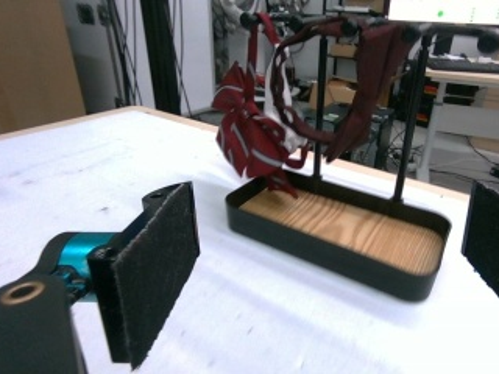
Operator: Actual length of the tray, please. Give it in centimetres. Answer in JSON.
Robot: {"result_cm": 20.2}
